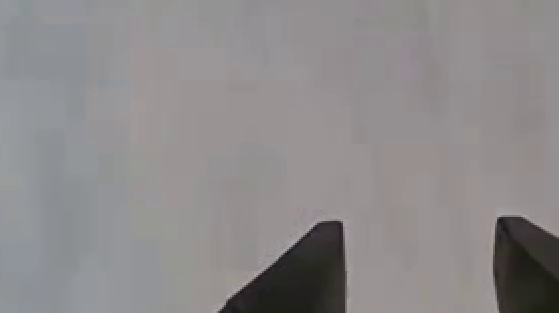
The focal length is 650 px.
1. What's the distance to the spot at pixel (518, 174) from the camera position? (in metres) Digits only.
0.186
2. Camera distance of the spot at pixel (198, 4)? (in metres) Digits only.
0.214
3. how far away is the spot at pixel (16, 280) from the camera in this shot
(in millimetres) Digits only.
217
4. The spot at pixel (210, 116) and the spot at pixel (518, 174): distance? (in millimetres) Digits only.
97
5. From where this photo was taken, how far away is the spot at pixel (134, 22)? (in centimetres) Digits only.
21.7
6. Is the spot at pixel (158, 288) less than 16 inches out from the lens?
yes
